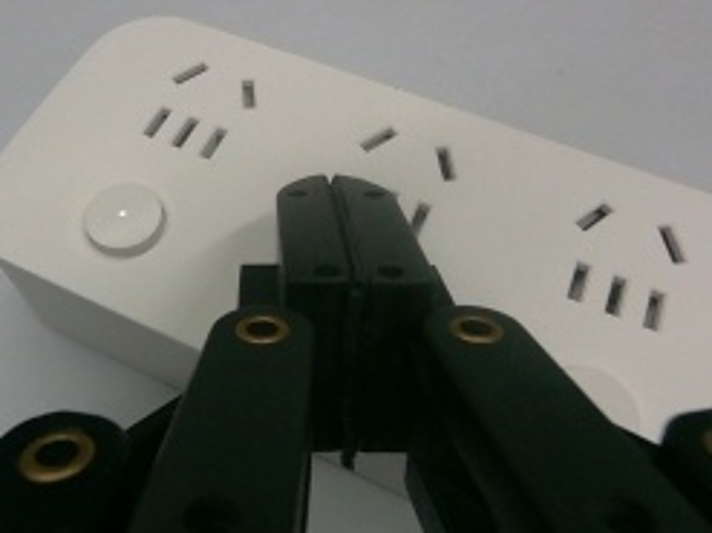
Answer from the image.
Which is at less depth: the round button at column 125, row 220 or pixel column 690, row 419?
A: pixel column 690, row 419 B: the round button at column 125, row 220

A

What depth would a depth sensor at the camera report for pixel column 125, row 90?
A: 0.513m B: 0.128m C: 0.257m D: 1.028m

B

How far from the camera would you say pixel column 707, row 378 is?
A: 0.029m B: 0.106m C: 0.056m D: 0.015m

B

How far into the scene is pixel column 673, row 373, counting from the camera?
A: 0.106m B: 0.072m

A

